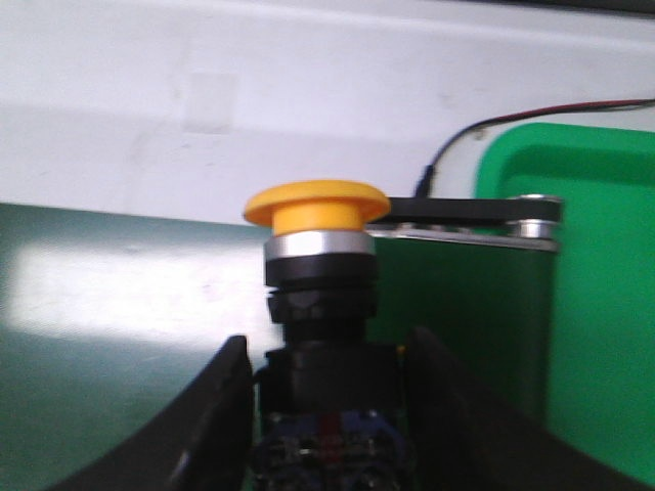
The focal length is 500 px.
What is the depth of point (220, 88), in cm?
32.3
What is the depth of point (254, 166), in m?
0.315
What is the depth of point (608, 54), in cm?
33.2
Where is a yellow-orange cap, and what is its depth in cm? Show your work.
Location: (308, 205)
Edges: (244, 211), (389, 201)
Apparent span = √((389 − 244)² + (211 − 201)²) = 145 px
Physical span ≈ 3.5 cm
Distance = focal length × physical span / apparent span = 500 × 3.5 / 145 = 12.1 cm
